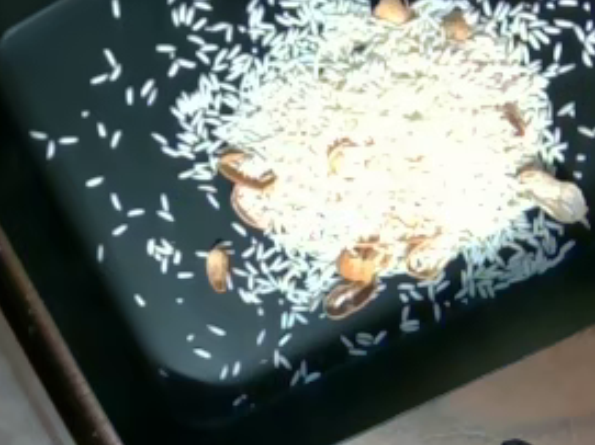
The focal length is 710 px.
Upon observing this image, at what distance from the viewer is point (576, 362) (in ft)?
0.906

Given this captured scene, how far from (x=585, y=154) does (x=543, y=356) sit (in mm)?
76

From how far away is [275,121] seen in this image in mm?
256

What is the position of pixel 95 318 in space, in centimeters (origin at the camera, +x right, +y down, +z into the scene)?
(-7.4, 3.5, 25.3)

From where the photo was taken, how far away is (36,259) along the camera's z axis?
0.232 meters

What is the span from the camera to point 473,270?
0.874 ft

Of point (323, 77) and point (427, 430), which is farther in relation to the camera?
point (427, 430)

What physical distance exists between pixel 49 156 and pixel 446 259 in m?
0.150

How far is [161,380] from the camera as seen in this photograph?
0.878 feet

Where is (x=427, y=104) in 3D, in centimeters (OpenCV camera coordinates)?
(4.5, -4.1, 25.6)

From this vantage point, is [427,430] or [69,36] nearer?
[69,36]

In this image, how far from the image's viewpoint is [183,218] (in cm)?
26.0

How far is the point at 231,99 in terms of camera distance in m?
0.255

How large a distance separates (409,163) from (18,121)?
142 millimetres

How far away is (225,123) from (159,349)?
89 millimetres

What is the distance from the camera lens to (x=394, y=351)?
0.879ft

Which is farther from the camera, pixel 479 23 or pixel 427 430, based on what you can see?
pixel 427 430

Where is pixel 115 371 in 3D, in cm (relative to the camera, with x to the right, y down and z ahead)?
(-6.5, 5.3, 24.7)

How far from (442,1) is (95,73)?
0.124 metres

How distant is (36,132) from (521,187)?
0.578ft

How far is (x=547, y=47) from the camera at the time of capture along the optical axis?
0.845 ft
